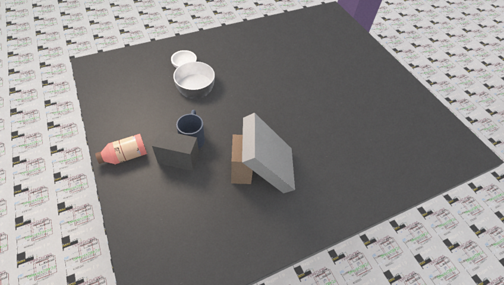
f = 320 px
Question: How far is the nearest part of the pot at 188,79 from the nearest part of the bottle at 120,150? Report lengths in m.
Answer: Around 0.196 metres.

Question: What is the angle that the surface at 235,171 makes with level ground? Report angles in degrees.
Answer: Around 90 deg.

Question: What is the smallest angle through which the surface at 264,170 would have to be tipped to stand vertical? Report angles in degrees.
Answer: Around 0 deg.

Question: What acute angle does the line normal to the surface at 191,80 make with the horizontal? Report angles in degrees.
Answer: Around 90 deg.

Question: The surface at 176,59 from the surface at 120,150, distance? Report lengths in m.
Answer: Around 0.425 metres.

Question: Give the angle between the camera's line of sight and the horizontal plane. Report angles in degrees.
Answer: Around 54 deg.

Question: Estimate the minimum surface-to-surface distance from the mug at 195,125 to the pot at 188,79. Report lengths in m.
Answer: Around 0.082 metres.

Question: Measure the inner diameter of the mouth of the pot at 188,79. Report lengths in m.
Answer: Around 0.123 metres.

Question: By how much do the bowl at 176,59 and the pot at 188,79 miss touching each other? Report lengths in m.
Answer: Around 0.010 metres.

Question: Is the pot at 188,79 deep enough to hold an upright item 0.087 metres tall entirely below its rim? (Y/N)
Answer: N.

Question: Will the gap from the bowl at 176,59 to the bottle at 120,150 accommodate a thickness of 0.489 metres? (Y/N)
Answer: N.

